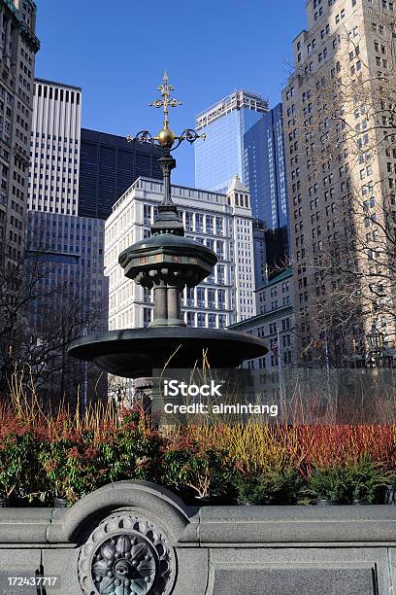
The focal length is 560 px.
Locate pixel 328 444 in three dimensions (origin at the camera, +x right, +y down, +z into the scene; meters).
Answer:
(1.62, 1.83, 6.92)

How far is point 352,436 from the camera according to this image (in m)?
7.10

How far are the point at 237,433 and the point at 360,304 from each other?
10.8m

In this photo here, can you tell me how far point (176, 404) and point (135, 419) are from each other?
1.49m

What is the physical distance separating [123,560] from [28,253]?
30.8 meters

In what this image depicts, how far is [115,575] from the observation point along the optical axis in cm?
488

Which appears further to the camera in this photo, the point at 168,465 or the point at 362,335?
the point at 362,335

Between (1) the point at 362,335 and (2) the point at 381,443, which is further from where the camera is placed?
(1) the point at 362,335

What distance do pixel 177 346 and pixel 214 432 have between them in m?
4.65

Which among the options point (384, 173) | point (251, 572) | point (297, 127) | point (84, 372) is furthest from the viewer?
point (384, 173)

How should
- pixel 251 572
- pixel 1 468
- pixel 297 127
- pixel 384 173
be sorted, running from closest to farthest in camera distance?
pixel 251 572, pixel 1 468, pixel 297 127, pixel 384 173

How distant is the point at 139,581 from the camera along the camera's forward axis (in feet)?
15.9

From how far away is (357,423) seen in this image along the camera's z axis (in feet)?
25.1

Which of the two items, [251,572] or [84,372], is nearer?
[251,572]

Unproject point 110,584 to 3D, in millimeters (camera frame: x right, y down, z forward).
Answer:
(-771, 2516, 4887)

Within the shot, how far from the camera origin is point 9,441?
6.15m

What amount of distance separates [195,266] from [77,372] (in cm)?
2836

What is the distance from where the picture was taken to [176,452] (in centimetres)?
640

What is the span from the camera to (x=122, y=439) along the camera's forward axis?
6164mm

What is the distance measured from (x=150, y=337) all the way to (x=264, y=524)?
22.4 ft

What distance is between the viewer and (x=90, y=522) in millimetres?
5023

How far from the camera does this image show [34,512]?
203 inches

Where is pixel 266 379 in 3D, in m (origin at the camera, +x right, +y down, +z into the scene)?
(1.07, 1.28, 8.70)
